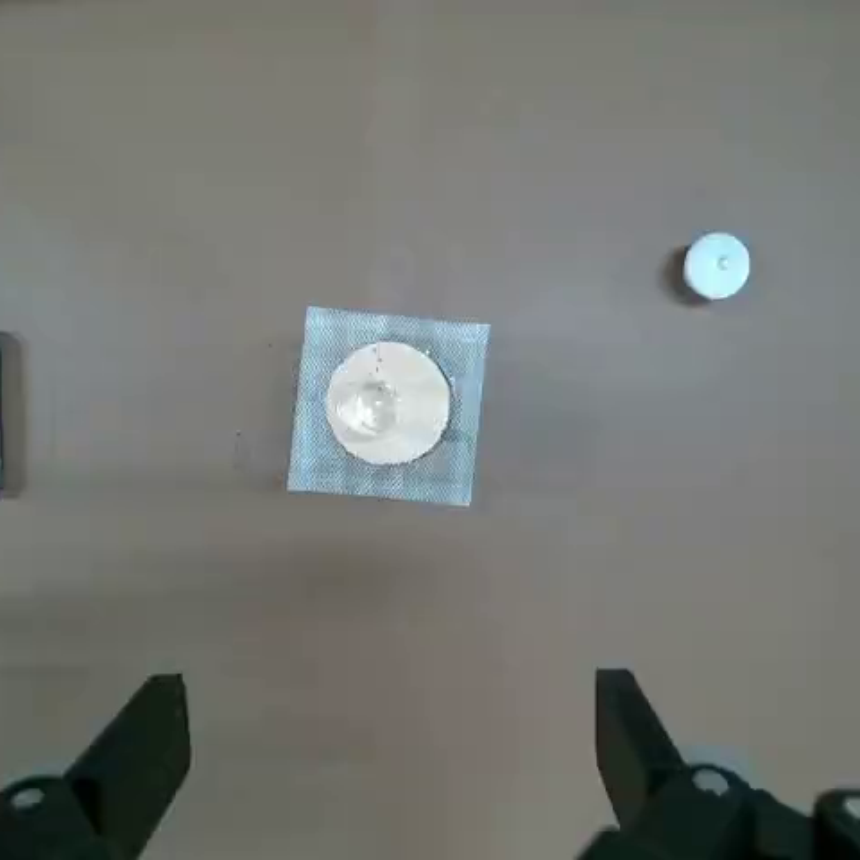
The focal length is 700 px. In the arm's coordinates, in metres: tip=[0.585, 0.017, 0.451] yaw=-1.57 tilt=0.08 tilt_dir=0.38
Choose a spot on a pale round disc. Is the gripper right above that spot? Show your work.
Pale round disc: at (387, 395)
Where the gripper would land: (439, 493)
Gap right in the picture ≈ -0.034 m
Gap up in the picture ≈ 0.067 m
Picture right, in the arm's axes = (cos(yaw), sin(yaw)) = (cos(-1.57), sin(-1.57)) = (0.001, -1.000)
Picture up, in the arm's axes = (-sin(yaw), cos(yaw)) = (1.000, 0.001)
Move = gap right × picture right + gap up × picture up = -0.034 × (0.001, -1.000) + 0.067 × (1.000, 0.001) = (0.067, 0.034) m
Target = tip + move = (0.585, 0.017) + (0.067, 0.034) = (0.652, 0.051) m
Length of the move = √(0.067² + 0.034²) = 0.075 m
Lined up (within 0.02 m)? 0.075 ≥ 0.02, so no
